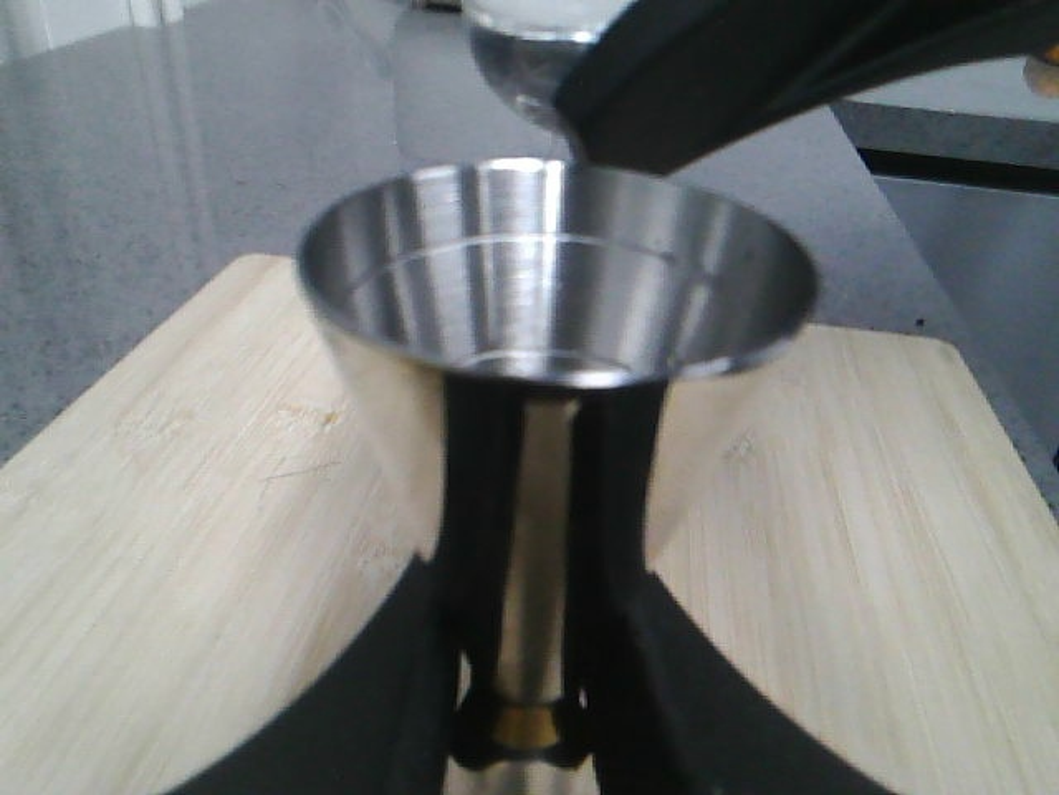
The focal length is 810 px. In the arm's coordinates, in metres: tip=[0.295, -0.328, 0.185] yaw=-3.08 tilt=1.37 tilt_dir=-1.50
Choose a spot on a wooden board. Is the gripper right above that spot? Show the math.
Wooden board: at (204, 537)
Where the gripper would land: (527, 596)
Offset right in the picture ~ -0.077 m
Offset up in the picture ~ 0.065 m
Picture right, in the arm's axes = (cos(yaw), sin(yaw)) = (cos(-3.08), sin(-3.08)) = (-0.998, -0.062)
Picture up, in the arm's axes = (-sin(yaw), cos(yaw)) = (0.062, -0.998)
Move = offset right * picture right + offset up * picture up = -0.077 * (-0.998, -0.062) + 0.065 * (0.062, -0.998) = (0.081, -0.060) m
New position = tip + move = (0.295, -0.328) + (0.081, -0.060) = (0.376, -0.388) m
Distance to move = sqrt(0.081**2 + (-0.060)**2) = 0.101 m
Lined up (within 0.02 m)? 0.101 >= 0.02, so no
